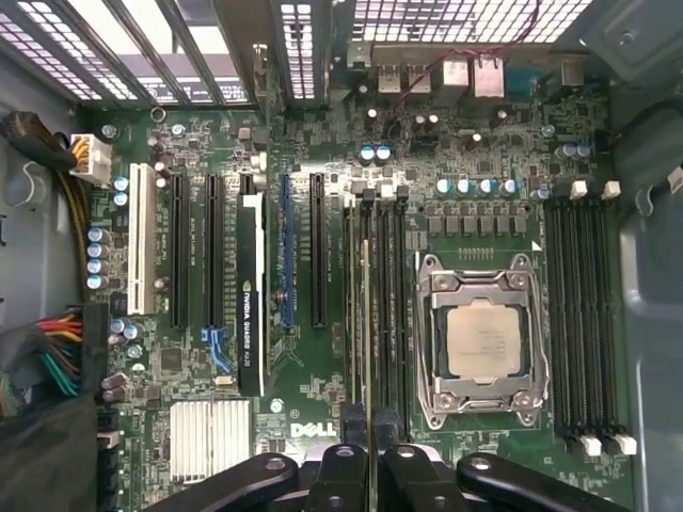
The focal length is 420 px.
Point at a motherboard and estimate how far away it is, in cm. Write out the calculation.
Location: (403, 261)
Edges: (110, 306), (620, 299)
Apparent size = √((620 − 110)² + (306 − 299)²) = 510 px
Physical size ≈ 30.5 cm
Depth = focal length × physical size / apparent size = 420 × 30.5 / 510 = 25.1 cm
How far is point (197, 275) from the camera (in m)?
0.250
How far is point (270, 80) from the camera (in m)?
0.191
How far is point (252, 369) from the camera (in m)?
0.180
